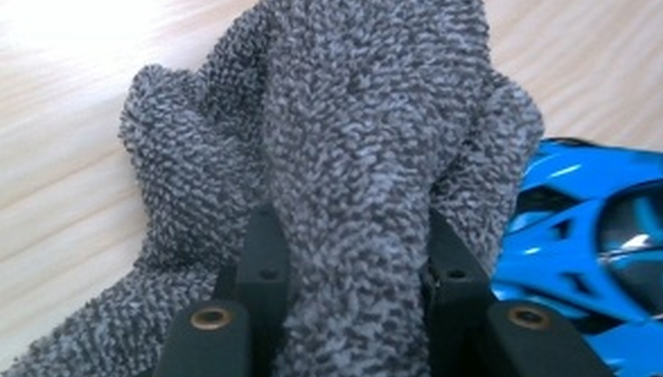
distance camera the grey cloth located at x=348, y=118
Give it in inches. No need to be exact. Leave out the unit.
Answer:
3
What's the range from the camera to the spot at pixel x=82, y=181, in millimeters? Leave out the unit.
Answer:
124
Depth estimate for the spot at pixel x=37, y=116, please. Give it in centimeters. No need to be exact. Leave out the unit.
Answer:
13
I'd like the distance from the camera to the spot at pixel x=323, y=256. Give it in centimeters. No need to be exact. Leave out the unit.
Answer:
7
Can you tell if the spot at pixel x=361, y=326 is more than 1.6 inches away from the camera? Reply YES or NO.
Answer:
YES
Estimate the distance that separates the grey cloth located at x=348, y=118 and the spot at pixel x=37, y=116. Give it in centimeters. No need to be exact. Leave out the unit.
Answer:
10
